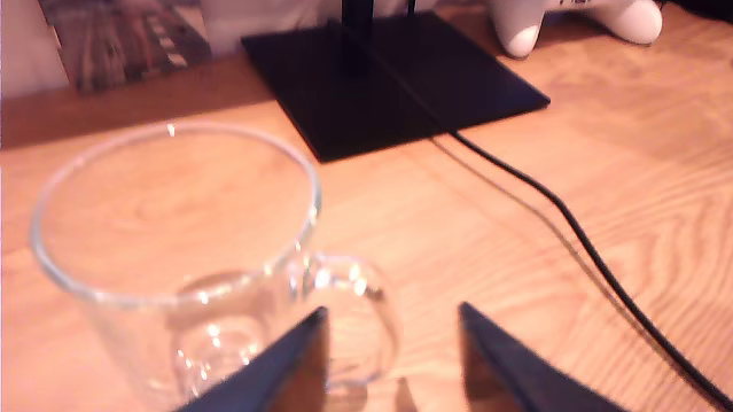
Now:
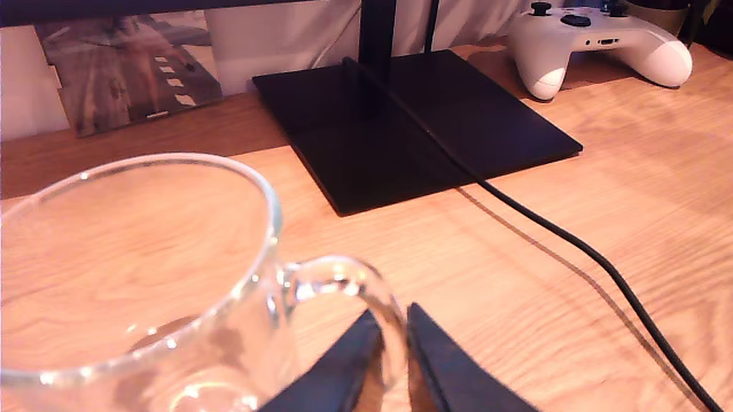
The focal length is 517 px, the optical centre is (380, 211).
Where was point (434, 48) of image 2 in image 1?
[417, 10]
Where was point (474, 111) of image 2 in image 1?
[451, 69]
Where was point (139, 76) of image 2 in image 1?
[133, 37]
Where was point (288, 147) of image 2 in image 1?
[274, 102]
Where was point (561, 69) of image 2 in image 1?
[534, 27]
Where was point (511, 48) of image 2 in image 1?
[489, 8]
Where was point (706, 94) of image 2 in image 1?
[676, 51]
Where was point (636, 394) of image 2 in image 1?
[574, 309]
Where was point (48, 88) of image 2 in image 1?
[48, 48]
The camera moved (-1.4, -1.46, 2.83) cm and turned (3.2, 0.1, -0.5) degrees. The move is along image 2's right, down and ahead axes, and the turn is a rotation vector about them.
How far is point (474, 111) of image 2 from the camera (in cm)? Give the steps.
In image 1: (451, 69)
Lens distortion: small
With the camera's turn undone = (451, 69) rotated by (-3.2, -0.1, 0.5) degrees = (450, 100)
Disparity in x = 450 − 474 = -24 px
Pixels from centre = 450 − 380 = 70 px
Depth = (focal length × move right − pixels from centre × move ahead) / disparity = (517 × (-1.4) − 70 × 2.83) / (-24) = (-723.8 − 198.1) / (-24) = -921.9 / (-24) = 38.4 cm
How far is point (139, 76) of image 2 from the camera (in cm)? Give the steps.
In image 1: (133, 37)
Lens distortion: small
With the camera's turn undone = (133, 37) rotated by (-3.2, -0.1, 0.5) degrees = (137, 66)
Disparity in y = 66 − 76 = -10 px
Pixels from centre = 66 − 211 = -145 px
Depth = (focal length × move down − pixels from centre × move ahead) / disparity = (517 × (-1.46) − (-145) × 2.83) / (-10) = (-754.82 − (-410.35)) / (-10) = -344.47 / (-10) = 34.4 cm
